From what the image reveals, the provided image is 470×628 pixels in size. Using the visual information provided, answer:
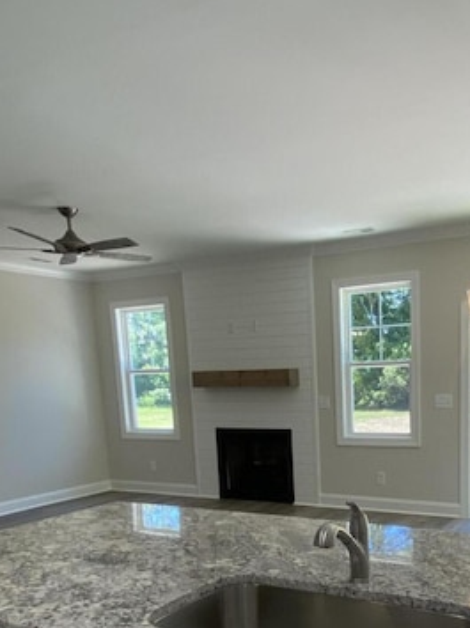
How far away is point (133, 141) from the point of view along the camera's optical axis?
385cm

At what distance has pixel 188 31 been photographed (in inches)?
109

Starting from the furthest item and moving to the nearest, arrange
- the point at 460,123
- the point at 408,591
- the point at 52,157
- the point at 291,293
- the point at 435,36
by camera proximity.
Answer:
the point at 291,293 > the point at 52,157 > the point at 460,123 > the point at 435,36 > the point at 408,591

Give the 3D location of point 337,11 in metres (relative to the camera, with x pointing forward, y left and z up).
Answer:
(2.58, -0.41, 1.06)

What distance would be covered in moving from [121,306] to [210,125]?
15.3 ft

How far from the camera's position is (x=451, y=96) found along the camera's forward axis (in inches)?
125

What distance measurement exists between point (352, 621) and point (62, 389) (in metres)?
6.73

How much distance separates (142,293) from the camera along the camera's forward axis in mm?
7883

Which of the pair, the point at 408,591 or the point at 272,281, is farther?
the point at 272,281

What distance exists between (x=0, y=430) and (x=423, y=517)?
4.60 m

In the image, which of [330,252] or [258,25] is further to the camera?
[330,252]

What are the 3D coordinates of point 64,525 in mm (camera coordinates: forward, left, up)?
(2268, 614, -787)

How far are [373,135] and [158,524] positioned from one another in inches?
98.7

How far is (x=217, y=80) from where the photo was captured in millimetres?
3140

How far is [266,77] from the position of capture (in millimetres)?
3095

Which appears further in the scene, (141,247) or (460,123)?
(141,247)

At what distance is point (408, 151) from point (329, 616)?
122 inches

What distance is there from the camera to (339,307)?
6399mm

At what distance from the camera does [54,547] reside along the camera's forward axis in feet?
6.48

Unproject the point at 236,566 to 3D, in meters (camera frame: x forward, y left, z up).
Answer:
(1.64, 0.00, -0.71)

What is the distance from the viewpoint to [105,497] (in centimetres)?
765

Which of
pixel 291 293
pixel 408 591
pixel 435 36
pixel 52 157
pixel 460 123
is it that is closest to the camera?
pixel 408 591

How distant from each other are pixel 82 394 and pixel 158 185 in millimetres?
4056
